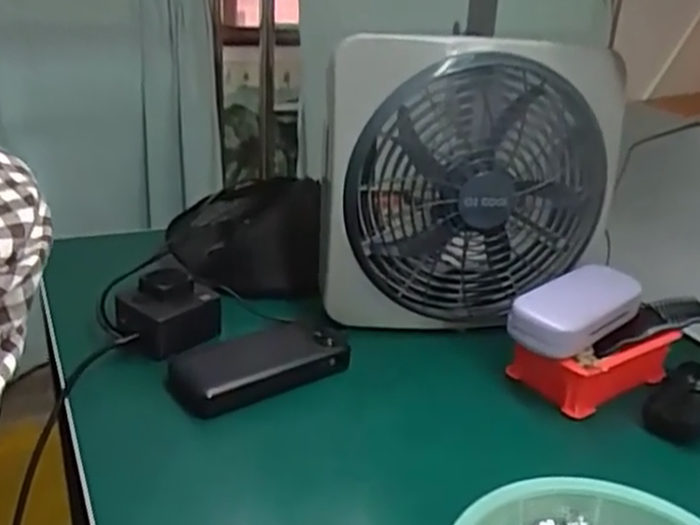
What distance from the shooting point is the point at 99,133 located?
165.6cm

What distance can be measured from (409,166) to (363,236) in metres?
0.09

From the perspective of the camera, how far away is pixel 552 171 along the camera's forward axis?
2.342ft

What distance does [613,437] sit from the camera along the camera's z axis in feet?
2.06

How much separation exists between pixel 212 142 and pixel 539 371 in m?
1.57

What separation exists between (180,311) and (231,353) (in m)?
0.07

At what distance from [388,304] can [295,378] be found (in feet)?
0.50

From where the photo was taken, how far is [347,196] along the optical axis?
720 mm

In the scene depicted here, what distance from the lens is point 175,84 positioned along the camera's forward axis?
1.78 m

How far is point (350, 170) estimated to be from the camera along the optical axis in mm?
697

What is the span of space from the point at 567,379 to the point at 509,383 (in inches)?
3.00

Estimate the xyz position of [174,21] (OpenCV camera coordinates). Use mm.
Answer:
(-418, -574, 1735)

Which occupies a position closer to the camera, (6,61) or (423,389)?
(423,389)

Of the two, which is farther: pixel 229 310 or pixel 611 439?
pixel 229 310

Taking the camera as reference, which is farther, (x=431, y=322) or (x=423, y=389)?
(x=431, y=322)

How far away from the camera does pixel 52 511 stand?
1.40 metres

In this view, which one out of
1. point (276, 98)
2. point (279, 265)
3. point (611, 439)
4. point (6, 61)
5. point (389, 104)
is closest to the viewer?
point (611, 439)

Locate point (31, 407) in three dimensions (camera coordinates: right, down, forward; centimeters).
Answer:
(-80.8, 36.7, 186.1)

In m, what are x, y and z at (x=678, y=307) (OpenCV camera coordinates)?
(0.334, 0.046, 0.722)

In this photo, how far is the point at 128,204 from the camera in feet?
5.62

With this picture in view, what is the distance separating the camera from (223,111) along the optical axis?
209.6cm

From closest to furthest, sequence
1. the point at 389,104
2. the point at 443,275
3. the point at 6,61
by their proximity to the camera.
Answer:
the point at 389,104, the point at 443,275, the point at 6,61

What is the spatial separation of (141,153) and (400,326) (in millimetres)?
1138
